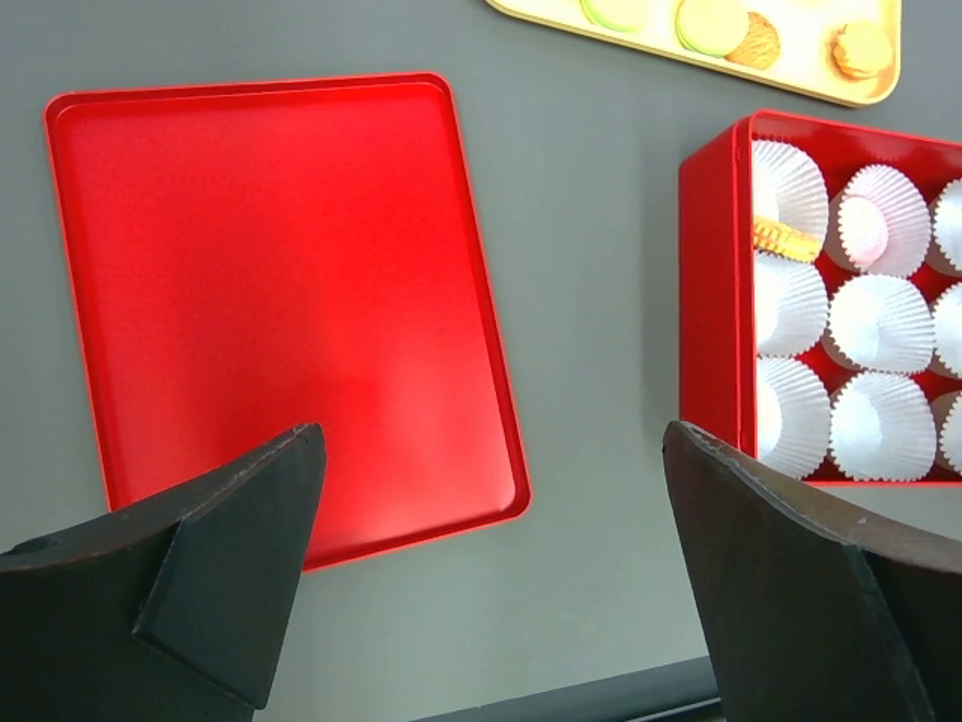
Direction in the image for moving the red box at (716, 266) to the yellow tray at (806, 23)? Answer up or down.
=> Up
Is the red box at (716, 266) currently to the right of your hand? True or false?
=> True
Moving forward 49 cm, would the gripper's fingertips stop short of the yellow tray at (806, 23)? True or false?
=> False
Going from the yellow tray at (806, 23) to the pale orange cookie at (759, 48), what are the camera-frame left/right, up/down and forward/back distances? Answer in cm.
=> Left by 4.1 cm; down by 2.8 cm; back by 1.9 cm
